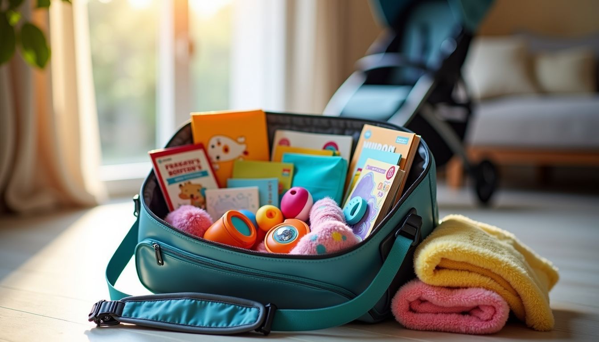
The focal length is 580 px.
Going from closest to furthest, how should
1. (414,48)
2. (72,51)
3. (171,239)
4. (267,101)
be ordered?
(171,239)
(72,51)
(414,48)
(267,101)

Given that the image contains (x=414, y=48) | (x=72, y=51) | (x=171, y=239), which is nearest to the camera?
(x=171, y=239)

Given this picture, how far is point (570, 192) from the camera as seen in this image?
2951 mm

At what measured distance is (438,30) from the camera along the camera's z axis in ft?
7.76

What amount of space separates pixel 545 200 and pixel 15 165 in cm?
221

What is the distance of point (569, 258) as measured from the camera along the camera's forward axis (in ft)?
5.18

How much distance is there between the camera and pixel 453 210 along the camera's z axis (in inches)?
90.7

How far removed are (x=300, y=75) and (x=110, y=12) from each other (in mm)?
1026

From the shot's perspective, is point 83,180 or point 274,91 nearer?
point 83,180

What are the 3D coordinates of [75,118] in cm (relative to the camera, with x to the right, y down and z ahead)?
(-81, -19, 210)

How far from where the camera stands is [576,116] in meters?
2.75

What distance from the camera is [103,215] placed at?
1.98 meters

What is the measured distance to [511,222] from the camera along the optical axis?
6.79ft

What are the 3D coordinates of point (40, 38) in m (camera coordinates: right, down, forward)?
(-0.59, -0.30, 1.32)

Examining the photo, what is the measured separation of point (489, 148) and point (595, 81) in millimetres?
860

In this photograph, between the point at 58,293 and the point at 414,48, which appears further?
the point at 414,48

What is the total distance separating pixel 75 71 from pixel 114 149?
27.5 inches

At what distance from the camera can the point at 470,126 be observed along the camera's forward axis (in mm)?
2752

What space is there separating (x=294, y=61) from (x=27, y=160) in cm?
152

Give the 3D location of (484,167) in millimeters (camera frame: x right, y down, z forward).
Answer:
(770, -14, 2408)

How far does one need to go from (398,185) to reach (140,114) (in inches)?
78.8

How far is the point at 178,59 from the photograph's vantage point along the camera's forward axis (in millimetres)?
2627
